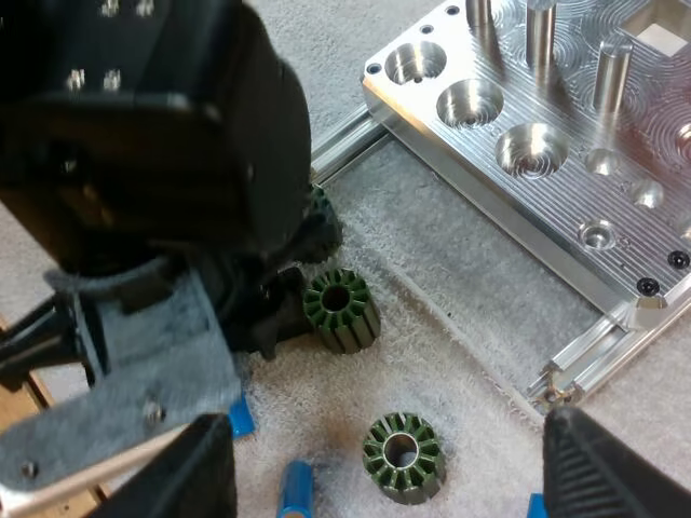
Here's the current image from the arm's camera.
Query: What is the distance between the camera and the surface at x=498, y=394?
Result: 37.9 centimeters
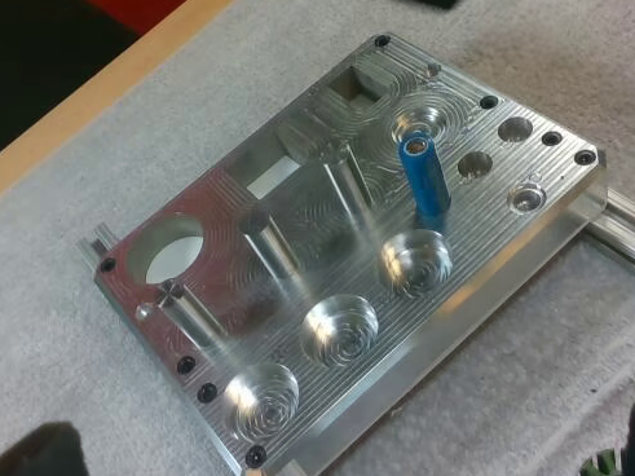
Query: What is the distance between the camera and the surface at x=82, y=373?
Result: 50.6 centimeters
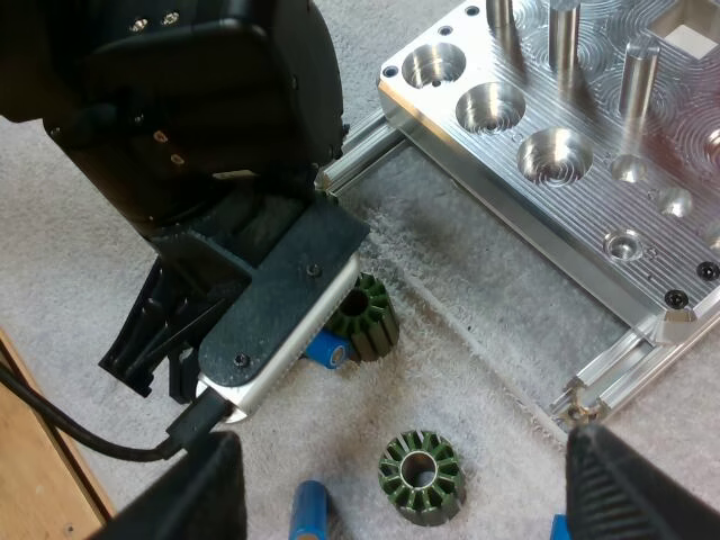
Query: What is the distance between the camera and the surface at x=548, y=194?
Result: 37.5 centimeters
